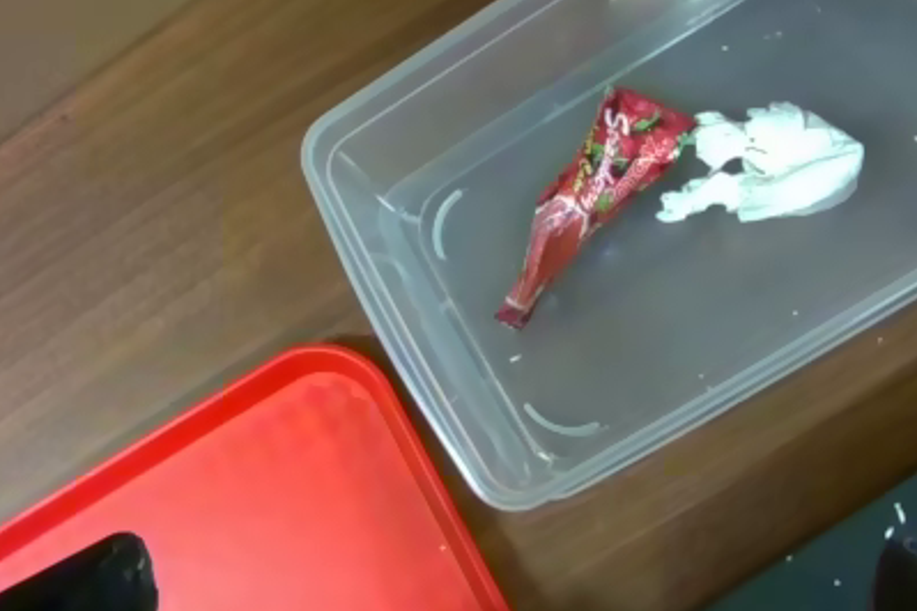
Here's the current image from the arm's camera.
**Question:** What's the fingertip-to-target distance if the target is the red wrapper, in millimeters?
**Answer:** 294

**Question:** How far left or right should I steer the arm to line up with the white tissue, in millimeters?
**Answer:** right: 121

**Question:** How far is it, along the gripper's heading, from the fingertips to the white tissue, in millimeters?
**Answer:** 277

